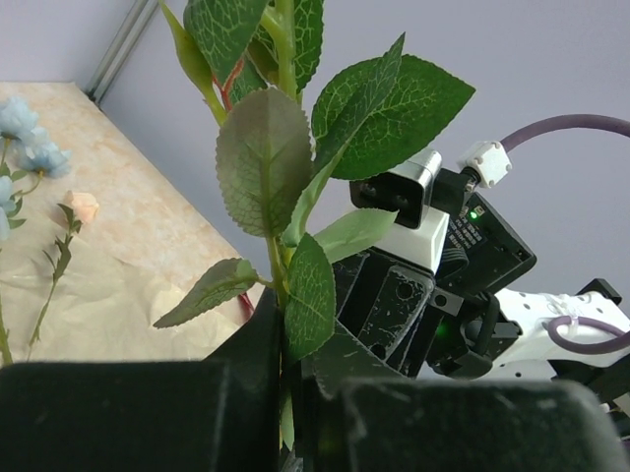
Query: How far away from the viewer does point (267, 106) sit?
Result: 8.6 cm
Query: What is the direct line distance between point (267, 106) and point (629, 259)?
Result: 80.7 cm
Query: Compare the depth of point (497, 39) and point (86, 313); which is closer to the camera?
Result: point (86, 313)
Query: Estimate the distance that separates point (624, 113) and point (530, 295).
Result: 41.4 cm
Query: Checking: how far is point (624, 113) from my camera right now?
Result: 63.4 cm
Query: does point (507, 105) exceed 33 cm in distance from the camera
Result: yep
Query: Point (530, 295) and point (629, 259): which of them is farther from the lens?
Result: point (629, 259)
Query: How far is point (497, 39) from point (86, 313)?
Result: 69.1 cm
